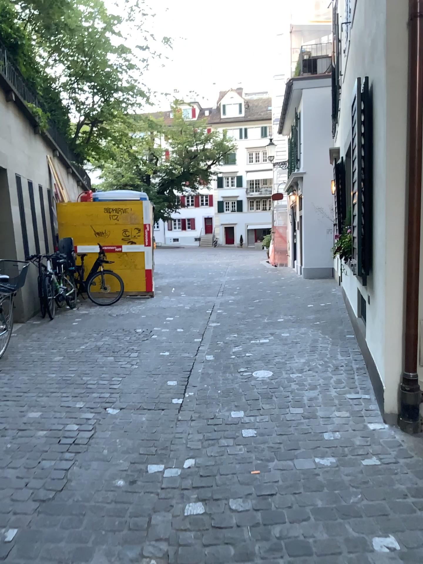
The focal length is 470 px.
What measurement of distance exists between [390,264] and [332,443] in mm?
1132

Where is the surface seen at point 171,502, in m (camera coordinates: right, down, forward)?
(-0.19, 1.11, 2.29)

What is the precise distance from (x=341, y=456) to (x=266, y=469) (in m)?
0.44

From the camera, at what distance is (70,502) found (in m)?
2.29

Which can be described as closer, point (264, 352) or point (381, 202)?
point (381, 202)

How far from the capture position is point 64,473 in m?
2.57

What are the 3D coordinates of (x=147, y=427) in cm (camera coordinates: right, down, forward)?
(-43, 104, 321)

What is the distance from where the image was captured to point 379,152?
9.78 feet

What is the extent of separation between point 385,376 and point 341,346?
2007 mm

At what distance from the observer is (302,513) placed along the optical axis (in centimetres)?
214

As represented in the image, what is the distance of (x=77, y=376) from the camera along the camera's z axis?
4.35 m

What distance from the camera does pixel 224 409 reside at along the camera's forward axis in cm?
348

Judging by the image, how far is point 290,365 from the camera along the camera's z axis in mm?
4445

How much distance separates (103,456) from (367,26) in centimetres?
362

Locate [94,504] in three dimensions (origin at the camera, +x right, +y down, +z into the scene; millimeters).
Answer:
(-562, 1110, 2279)

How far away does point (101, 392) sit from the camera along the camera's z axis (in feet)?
12.9

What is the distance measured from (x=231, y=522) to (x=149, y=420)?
1334mm

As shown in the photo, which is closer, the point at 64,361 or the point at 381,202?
the point at 381,202

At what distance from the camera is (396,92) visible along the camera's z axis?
2.81m

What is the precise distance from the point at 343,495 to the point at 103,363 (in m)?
3.09
